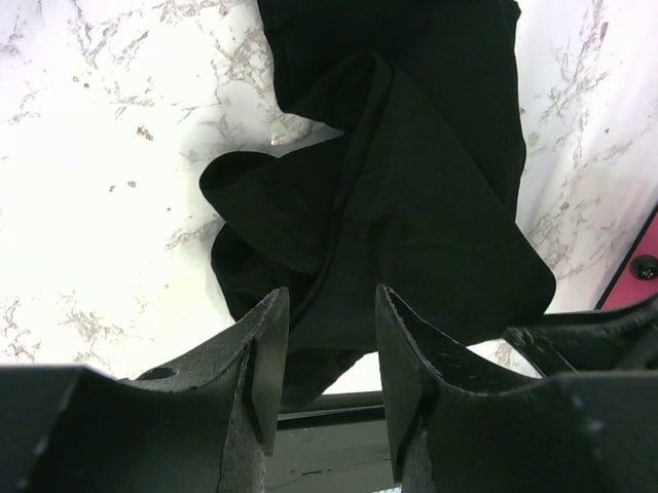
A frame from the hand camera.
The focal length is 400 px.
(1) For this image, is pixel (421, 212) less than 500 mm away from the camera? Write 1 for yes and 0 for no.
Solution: 1
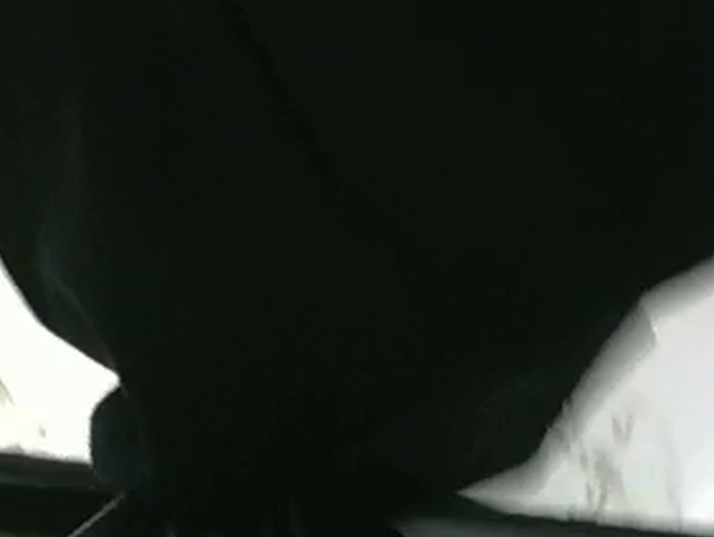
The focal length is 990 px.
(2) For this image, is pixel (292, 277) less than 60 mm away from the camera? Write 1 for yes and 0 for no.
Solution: 0
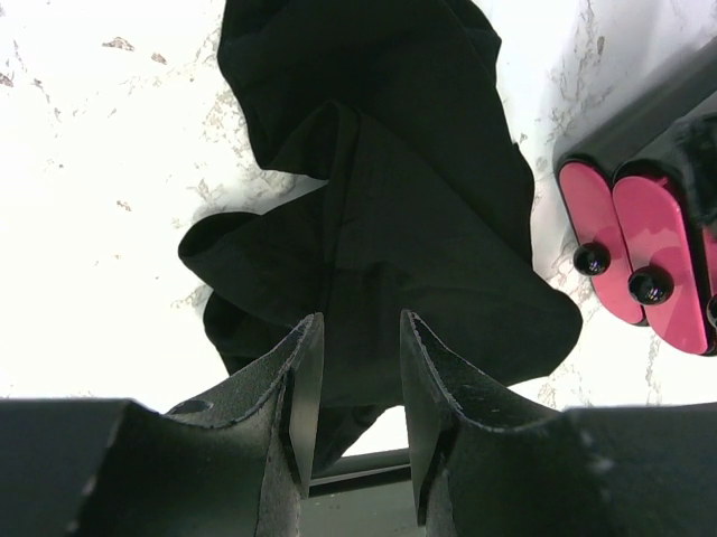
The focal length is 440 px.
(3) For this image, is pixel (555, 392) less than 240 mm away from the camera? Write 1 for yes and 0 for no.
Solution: 0
